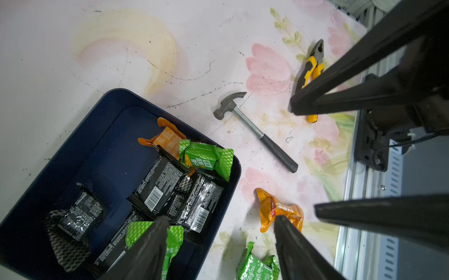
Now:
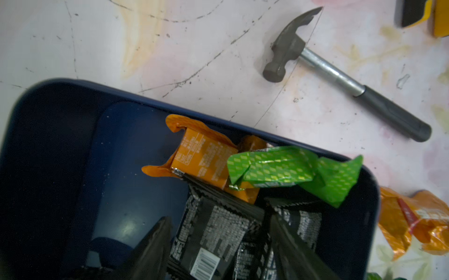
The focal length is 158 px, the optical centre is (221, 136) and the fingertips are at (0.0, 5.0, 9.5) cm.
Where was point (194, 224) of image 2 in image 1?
[155, 171]
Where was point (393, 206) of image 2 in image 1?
[268, 201]
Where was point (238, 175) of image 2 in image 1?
[183, 149]
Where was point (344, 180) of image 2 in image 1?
[226, 160]
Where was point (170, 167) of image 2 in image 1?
[152, 142]
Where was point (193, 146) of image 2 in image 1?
[167, 135]
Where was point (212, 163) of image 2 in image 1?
[174, 146]
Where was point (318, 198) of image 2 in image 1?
[220, 175]
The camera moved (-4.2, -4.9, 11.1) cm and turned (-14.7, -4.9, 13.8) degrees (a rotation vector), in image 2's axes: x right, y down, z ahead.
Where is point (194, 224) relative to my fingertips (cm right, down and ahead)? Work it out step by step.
In image 1: (155, 171)
Lens distortion: small
With the camera's turn undone = (155, 171) rotated by (14.7, 4.9, -13.8) degrees = (177, 142)
Parallax in y = 142 − 224 = -82 px
Pixels from centre = 142 − 136 = 6 px
Depth = (focal length × move down − pixels from centre × move ahead) ÷ parallax = (158 × (-4.9) − 6 × 11.1) ÷ (-82) = (-774.2 − 66.6) ÷ (-82) = -840.8 ÷ (-82) = 10.3 cm
Right of the camera ≈ -1.7 cm
Down from the camera ≈ 5.4 cm
Offset = (right, down, depth) − fingertips = (-1.7, 5.4, 10.3) − (0.0, 5.0, 9.5) = (-1.7, 0.4, 0.8) cm
Is that point where the fingertips would close? maybe
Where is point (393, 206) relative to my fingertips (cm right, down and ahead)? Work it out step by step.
In image 1: (268, 201)
Lens distortion: small
With the camera's turn undone = (268, 201) rotated by (14.7, 4.9, -13.8) degrees = (289, 145)
Parallax in x = 289 − 393 = -104 px
Pixels from centre = 289 − 221 = 68 px
Depth = (focal length × move right − pixels from centre × move ahead) ÷ parallax = (158 × (-4.2) − 68 × 11.1) ÷ (-104) = (-663.6 − 754.8) ÷ (-104) = -1418.4 ÷ (-104) = 13.6 cm
Right of the camera ≈ 14.9 cm
Down from the camera ≈ 5.8 cm
Offset = (right, down, depth) − fingertips = (14.9, 5.8, 13.6) − (0.0, 5.0, 9.5) = (14.9, 0.8, 4.1) cm
Is that point where the fingertips would close? no
